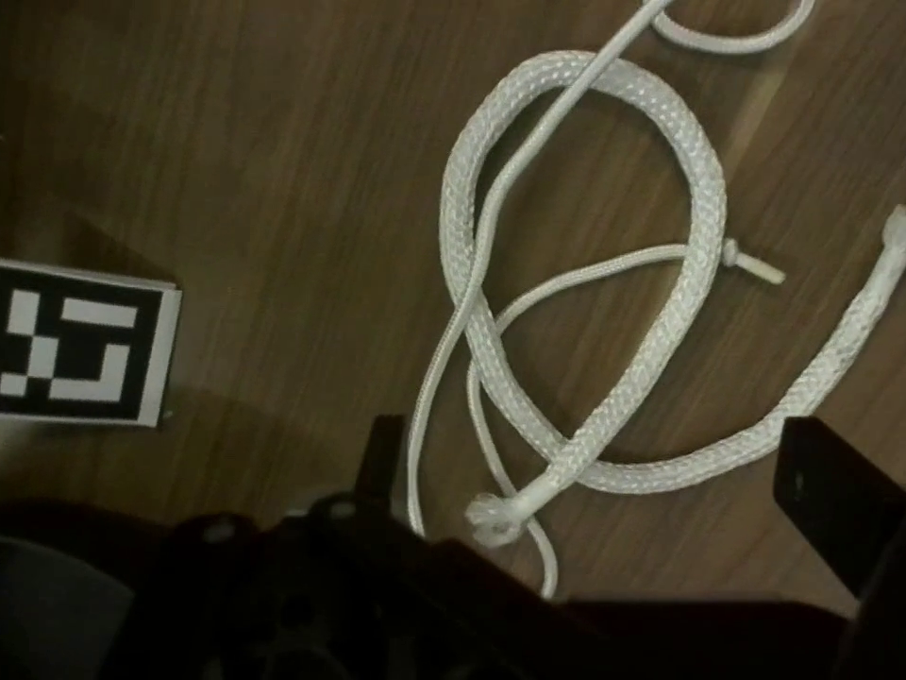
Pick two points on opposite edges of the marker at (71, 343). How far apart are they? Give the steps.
Physical span ≈ 6.5 cm
Endpoints: (61, 421), (81, 271)
Span in the image = √((81 − 61)² + (421 − 271)²) = 151 px
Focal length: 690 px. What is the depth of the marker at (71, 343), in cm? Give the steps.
Distance = focal length × physical span / span in the image = 690 × 6.5 / 151 = 29.7 cm
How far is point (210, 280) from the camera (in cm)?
29.4
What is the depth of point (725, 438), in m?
0.330
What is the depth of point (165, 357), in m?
0.300
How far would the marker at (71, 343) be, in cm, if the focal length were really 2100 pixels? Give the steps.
Distance = focal length × physical span / span in the image = 2100 × 6.5 / 151 = 90.4 cm
